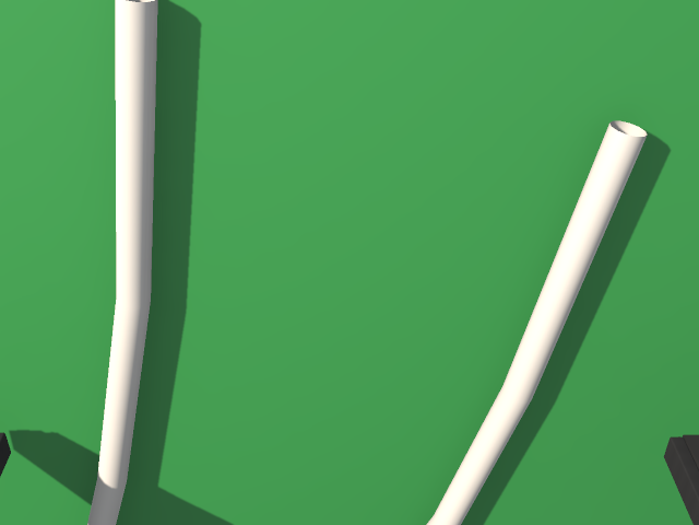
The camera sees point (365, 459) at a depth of 5.1 in.
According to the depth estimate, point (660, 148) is 4.0 in from the camera.
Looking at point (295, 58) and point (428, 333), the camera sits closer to point (295, 58).
